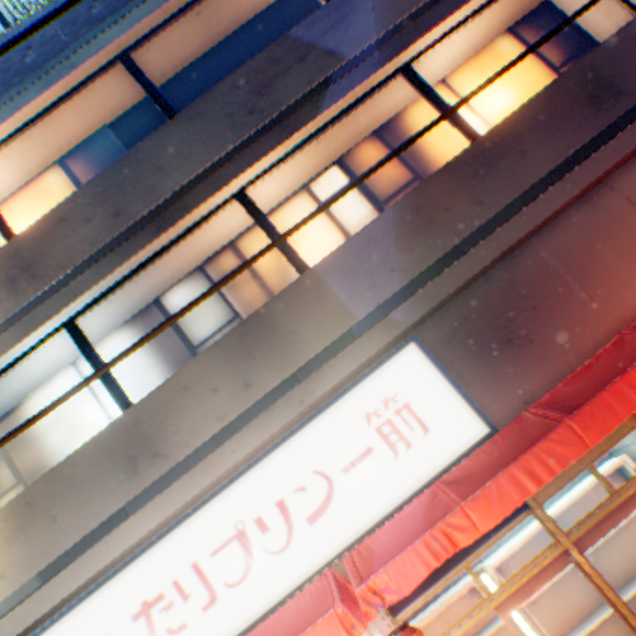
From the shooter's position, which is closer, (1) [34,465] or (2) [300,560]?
(2) [300,560]

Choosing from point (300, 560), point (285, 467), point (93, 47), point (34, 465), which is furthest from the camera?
point (93, 47)

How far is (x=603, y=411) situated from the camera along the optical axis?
17.7ft

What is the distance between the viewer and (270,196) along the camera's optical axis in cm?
884

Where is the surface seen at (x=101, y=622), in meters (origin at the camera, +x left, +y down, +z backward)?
(2.51, 3.54, -6.60)

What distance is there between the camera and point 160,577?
6.67m

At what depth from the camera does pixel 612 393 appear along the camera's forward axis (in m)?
5.44

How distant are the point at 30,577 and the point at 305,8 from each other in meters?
9.25

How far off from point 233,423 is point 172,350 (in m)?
2.08

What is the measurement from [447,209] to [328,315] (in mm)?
1972

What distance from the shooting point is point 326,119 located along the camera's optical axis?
330 inches

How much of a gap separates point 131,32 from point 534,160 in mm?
5985

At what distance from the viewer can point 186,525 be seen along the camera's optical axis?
6837 millimetres

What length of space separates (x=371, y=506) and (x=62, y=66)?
299 inches

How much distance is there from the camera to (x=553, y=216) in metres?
7.39

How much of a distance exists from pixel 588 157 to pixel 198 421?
5.71m

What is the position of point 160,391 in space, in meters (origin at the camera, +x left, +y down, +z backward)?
(1.89, 0.93, -7.25)

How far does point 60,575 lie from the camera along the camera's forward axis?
21.8 ft

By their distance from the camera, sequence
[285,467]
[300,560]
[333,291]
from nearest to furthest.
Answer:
1. [300,560]
2. [285,467]
3. [333,291]

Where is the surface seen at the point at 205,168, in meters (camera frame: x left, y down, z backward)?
(1.46, -1.91, -8.28)

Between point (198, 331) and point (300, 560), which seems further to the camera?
point (198, 331)

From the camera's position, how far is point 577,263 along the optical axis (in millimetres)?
7267

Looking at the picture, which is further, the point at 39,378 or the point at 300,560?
the point at 39,378
